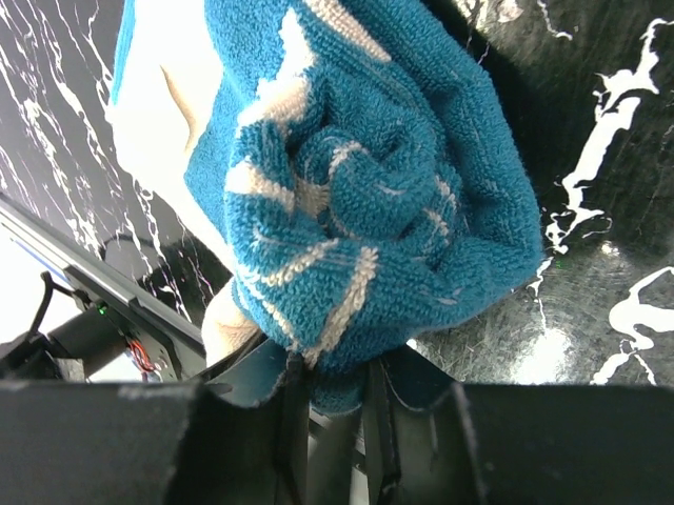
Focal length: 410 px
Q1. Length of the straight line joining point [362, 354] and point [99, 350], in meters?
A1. Approximately 0.425 m.

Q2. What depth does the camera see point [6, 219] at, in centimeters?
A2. Approximately 57.0 cm.

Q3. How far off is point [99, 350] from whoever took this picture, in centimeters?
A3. Approximately 42.9 cm.

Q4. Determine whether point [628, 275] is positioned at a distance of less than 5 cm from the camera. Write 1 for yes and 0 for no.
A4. 0

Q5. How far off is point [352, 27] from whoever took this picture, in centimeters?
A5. Approximately 10.8 cm.

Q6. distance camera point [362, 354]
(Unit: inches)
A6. Approximately 4.0 in.

